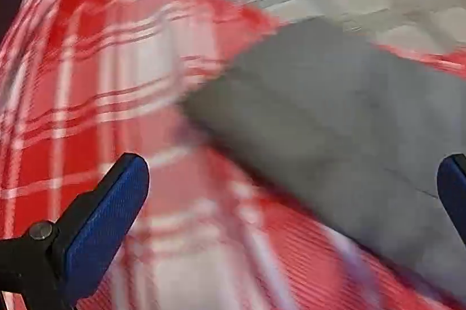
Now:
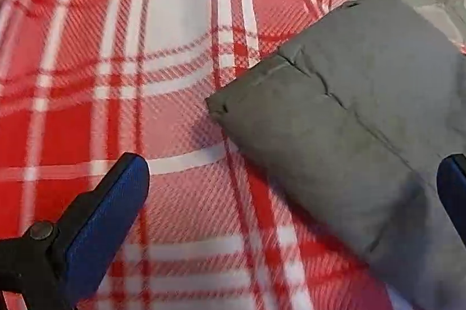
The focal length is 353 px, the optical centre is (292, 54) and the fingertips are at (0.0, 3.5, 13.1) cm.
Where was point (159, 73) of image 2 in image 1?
[148, 97]
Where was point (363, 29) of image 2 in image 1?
[294, 42]
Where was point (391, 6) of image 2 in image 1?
[317, 23]
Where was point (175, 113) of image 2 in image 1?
[162, 122]
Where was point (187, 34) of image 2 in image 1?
[165, 67]
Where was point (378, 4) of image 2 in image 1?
[307, 24]
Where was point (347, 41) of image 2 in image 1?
[280, 53]
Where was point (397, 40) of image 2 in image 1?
[319, 48]
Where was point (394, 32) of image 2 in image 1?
[320, 42]
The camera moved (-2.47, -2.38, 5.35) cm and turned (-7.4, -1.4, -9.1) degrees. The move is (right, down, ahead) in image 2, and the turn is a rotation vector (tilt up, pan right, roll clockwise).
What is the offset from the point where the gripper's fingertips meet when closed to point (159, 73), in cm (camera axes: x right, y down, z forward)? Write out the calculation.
Same point in image 1: (148, 97)
Lens distortion: noticeable, but triangulation still works here
With the camera's turn undone = (148, 97) rotated by (7.4, 1.4, 9.1) degrees = (157, 29)
Parallax in y = 29 - 73 = -44 px
Pixels from centre = 29 - 54 = -25 px
Depth = (focal length · move down - pixels from centre · move ahead) / parallax = (353 · (-2.38) - (-25) · 5.35) / (-44) = (-840.14 - (-133.75)) / (-44) = -706.39 / (-44) = 16.1 cm
Right of the camera ≈ -6.3 cm
Down from the camera ≈ 0.9 cm
From the fingertips = (right, down, depth) - fingertips = (-6.3, 0.9, 16.1) - (0.0, 3.5, 13.1) = (-6.3, -2.6, 3.0) cm
Is that point where the fingertips would close? no
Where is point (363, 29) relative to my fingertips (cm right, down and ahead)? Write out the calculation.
Same point in image 1: (294, 42)
Lens distortion: small
With the camera's turn undone = (294, 42) rotated by (7.4, 1.4, 9.1) degrees = (308, -3)
Parallax in x = 308 - 363 = -55 px
Pixels from centre = 308 - 292 = 16 px
Depth = (focal length · move right - pixels from centre · move ahead) / parallax = (353 · (-2.47) - 16 · 5.35) / (-55) = (-871.91 - 85.6) / (-55) = -957.51 / (-55) = 17.4 cm
Right of the camera = (x - centre x) · depth / focal length = (363 - 292) · 17.4 / 353 = 3.5 cm
Down from the camera = (y - centre y) · depth / focal length = (29 - 54) · 17.4 / 353 = -1.2 cm
From the fingertips = (right, down, depth) - fingertips = (3.5, -1.2, 17.4) - (0.0, 3.5, 13.1) = (3.5, -4.7, 4.3) cm
Is that point where the fingertips would close? no
